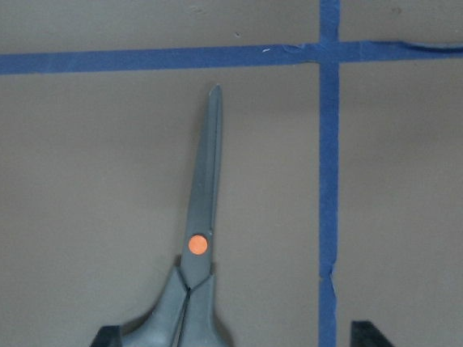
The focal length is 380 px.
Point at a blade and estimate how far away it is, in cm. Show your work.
Position in the image: (196, 262)
Endpoints: (193, 287), (217, 85)
Size in the image = √((217 − 193)² + (287 − 85)²) = 203 px
True size ≈ 10.6 cm
Depth = focal length × true size ÷ size in the image = 380 × 10.6 ÷ 203 = 19.8 cm
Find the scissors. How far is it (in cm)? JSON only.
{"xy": [180, 327], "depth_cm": 20.3}
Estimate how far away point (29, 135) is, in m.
0.195
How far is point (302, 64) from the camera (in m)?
0.188
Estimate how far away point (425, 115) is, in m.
0.191
